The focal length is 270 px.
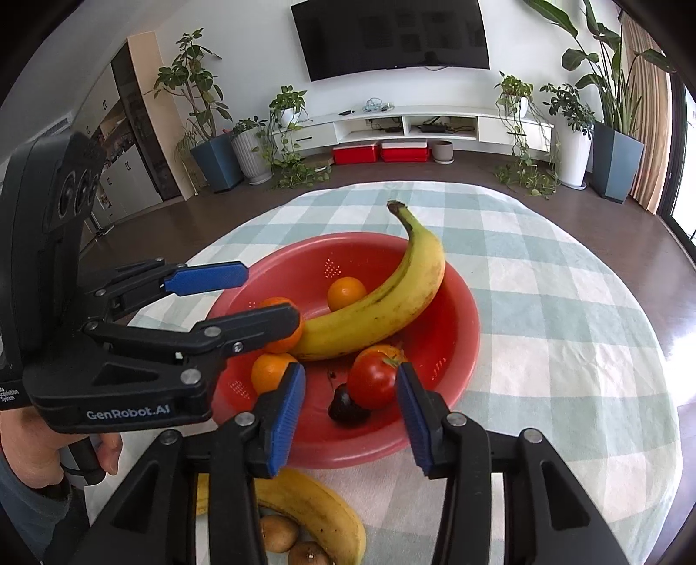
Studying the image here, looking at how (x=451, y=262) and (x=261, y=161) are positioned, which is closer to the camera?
(x=451, y=262)

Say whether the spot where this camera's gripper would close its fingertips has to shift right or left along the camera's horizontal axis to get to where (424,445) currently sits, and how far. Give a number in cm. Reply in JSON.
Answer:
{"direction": "right", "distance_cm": 2.1}

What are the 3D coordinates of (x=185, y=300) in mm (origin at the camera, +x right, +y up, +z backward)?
(-212, 2, -300)

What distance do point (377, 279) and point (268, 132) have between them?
82.31 inches

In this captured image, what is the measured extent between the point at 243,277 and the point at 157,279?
2.47 inches

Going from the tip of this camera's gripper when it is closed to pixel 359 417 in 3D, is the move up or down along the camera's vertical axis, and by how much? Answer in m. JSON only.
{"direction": "down", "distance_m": 0.037}

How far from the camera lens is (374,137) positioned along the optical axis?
1.635 m

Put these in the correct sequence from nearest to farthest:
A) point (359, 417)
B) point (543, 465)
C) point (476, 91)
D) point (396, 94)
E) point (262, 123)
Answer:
point (543, 465)
point (359, 417)
point (476, 91)
point (396, 94)
point (262, 123)

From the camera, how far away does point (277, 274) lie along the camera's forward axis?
232 millimetres

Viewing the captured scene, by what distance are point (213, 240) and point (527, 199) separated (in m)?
1.924

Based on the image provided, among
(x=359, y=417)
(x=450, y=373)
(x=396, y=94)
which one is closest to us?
(x=450, y=373)

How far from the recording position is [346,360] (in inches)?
8.07

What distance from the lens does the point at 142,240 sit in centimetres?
201.3

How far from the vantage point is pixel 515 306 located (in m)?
0.210

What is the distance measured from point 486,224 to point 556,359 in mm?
200

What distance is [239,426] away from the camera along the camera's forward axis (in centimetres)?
7.3

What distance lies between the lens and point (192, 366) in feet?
0.252

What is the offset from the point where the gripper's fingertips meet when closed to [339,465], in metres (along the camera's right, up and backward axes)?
(-0.005, -0.038, 0.025)

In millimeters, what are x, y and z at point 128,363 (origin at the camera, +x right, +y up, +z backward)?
(-76, -21, -66)

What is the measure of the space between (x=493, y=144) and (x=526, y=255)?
6.393ft

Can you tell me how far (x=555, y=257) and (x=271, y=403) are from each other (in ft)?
1.052

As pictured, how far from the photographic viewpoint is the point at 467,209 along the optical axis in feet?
1.089

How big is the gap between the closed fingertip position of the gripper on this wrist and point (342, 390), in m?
0.037

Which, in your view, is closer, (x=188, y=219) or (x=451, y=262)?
(x=451, y=262)

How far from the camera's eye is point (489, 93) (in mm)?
1265

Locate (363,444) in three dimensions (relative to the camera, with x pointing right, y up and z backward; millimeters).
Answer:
(6, -66, -110)

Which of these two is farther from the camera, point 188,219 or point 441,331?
point 188,219
